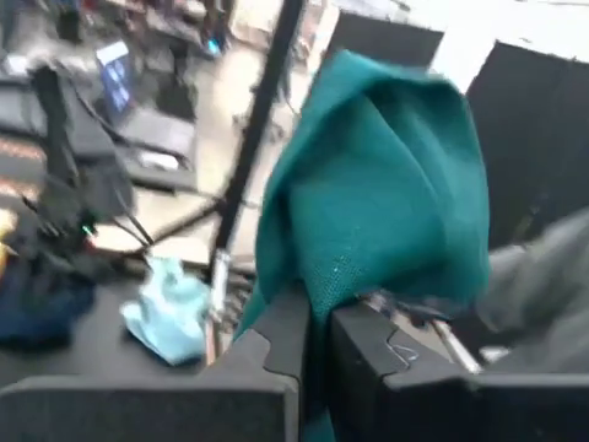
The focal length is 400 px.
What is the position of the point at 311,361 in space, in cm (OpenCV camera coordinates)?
(0.4, 3.1, 8.9)

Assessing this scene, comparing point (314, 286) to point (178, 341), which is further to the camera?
point (178, 341)

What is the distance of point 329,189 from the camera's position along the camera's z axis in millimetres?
104

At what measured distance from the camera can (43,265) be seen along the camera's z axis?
2.307 ft

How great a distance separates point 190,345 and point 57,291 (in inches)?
10.61

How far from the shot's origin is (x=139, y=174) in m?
1.229

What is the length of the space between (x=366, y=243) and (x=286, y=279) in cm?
2.5

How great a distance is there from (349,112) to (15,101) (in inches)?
54.99

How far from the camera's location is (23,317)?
64.6 cm

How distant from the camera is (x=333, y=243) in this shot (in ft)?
0.326

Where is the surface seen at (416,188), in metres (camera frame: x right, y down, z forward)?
(0.031, -0.008, 0.102)

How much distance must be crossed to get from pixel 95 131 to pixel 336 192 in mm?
677

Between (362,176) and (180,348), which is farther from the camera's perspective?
(180,348)

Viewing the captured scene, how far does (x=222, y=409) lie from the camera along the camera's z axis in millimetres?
35

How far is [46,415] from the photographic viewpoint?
0.035 metres

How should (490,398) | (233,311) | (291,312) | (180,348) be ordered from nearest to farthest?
(490,398) < (291,312) < (180,348) < (233,311)

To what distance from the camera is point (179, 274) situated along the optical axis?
0.902 metres

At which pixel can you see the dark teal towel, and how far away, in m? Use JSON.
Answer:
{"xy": [334, 289], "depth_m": 0.096}
